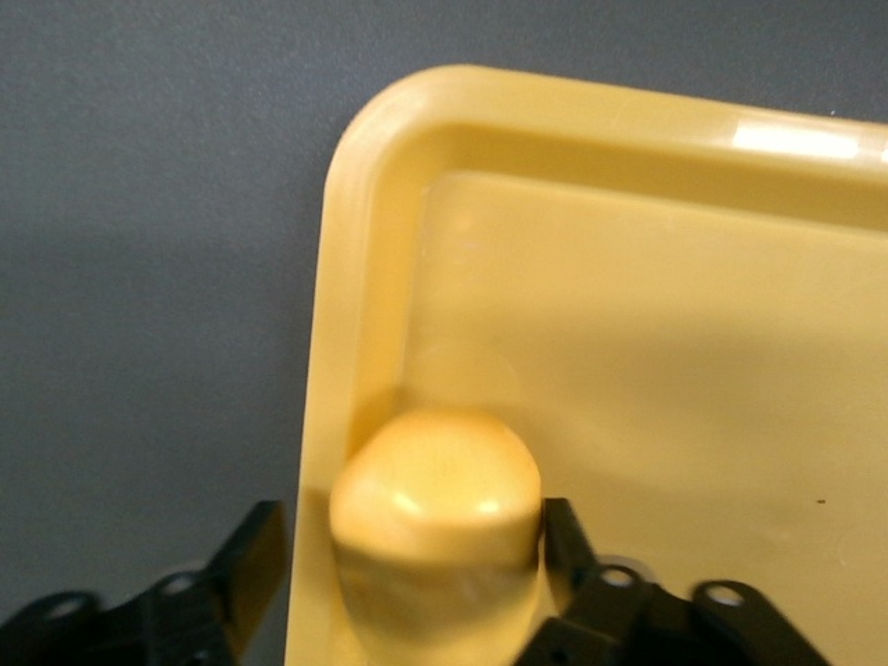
distance from fingertips to the tray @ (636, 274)?
about 10.9 cm
